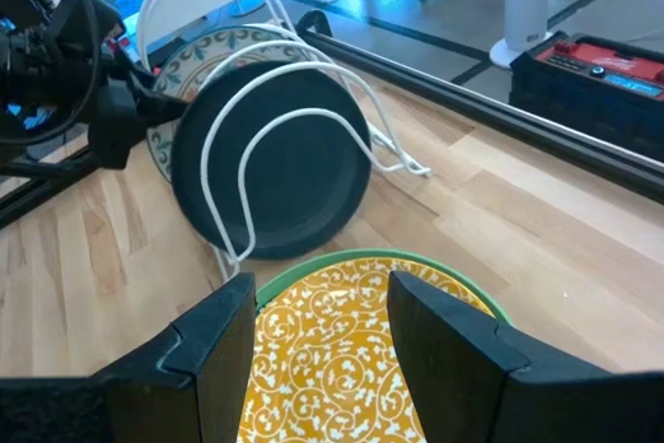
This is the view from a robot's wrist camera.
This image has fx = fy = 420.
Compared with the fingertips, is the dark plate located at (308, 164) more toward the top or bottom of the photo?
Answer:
Top.
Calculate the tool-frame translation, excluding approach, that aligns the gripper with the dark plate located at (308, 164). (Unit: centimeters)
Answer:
Left by 0.1 centimeters, down by 3.5 centimeters.
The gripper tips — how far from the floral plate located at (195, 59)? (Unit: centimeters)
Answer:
34.9 centimeters.
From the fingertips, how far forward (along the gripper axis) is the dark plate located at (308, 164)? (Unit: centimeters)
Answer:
29.6 centimeters.
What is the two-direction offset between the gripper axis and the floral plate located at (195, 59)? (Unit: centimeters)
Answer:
Left by 10.9 centimeters, up by 6.0 centimeters.
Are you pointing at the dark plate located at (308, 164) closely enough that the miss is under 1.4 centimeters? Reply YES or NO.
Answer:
NO.
